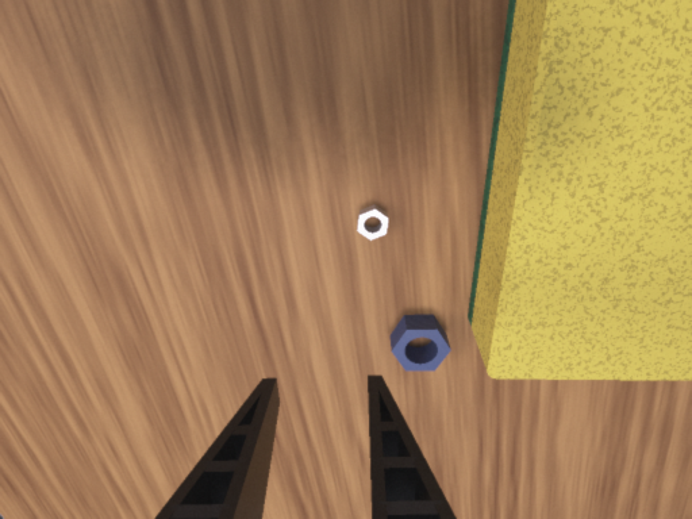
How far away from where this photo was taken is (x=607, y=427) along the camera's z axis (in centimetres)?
20.9

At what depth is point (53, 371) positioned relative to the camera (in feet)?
0.66

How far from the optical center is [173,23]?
0.457 feet

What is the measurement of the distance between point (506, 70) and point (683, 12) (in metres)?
0.04

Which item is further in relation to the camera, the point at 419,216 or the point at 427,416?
the point at 427,416

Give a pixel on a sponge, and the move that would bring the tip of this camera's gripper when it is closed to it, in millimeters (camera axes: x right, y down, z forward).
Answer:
(588, 195), offset (68, -44, 22)

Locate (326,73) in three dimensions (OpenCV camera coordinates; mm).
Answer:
(-6, -56, 145)

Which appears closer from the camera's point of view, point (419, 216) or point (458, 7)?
point (458, 7)

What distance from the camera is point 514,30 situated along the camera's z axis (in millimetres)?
129

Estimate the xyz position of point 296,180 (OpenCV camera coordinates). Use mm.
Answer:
(-16, -26, 160)

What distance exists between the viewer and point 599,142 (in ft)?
0.39

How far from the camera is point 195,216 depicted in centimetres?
16.7

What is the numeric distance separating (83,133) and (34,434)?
14.8 centimetres

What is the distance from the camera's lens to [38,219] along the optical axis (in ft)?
0.55

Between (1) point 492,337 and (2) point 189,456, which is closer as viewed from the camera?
(1) point 492,337

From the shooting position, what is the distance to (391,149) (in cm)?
15.5

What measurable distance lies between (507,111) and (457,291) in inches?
2.73

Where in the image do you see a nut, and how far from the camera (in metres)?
[423, 353], 0.187 metres

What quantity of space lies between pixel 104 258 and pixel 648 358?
186mm
